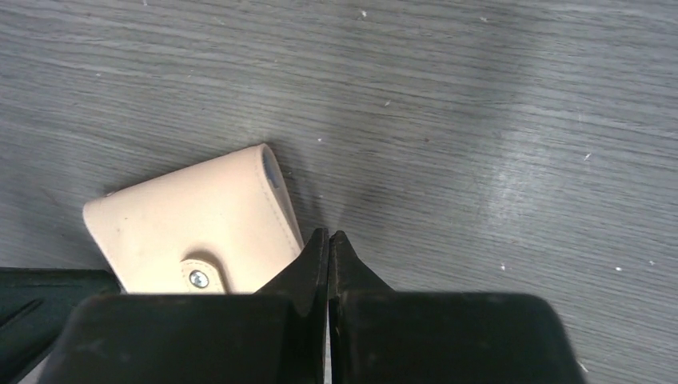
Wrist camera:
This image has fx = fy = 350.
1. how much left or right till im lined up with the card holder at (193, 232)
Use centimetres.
Left 6.1 cm.
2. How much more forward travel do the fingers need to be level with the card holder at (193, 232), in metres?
Approximately 0.006 m.
